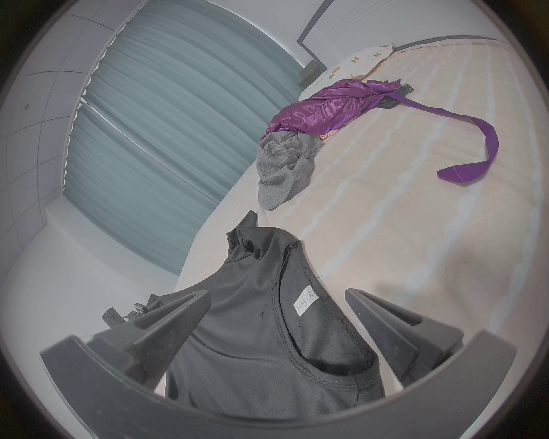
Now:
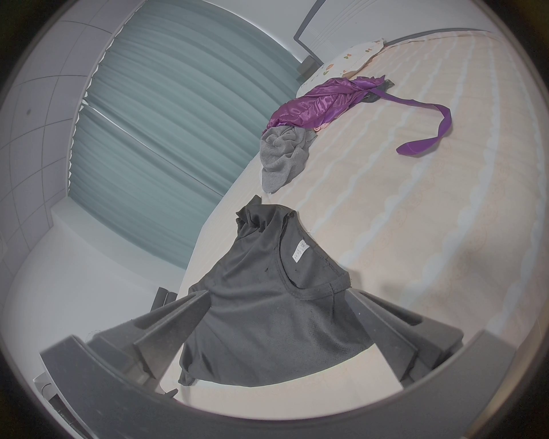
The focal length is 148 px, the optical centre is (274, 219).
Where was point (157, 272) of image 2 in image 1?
[149, 278]
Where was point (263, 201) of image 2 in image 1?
[259, 221]
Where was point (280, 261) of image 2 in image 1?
[280, 308]
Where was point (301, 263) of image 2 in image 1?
[306, 319]
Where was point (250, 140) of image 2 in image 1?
[248, 145]
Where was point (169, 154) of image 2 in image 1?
[164, 158]
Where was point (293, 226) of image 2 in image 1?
[296, 261]
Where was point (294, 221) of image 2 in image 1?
[298, 254]
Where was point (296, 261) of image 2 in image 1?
[299, 313]
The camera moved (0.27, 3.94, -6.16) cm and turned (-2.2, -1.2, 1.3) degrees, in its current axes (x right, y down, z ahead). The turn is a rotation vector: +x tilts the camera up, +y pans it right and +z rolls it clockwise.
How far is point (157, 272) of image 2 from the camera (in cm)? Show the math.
In image 1: (149, 278)
Lens distortion: too large to triangulate
Estimated depth ≈ 193.9 cm
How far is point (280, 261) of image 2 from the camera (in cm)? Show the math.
In image 1: (280, 308)
Lens distortion: too large to triangulate
Estimated depth ≈ 24.1 cm
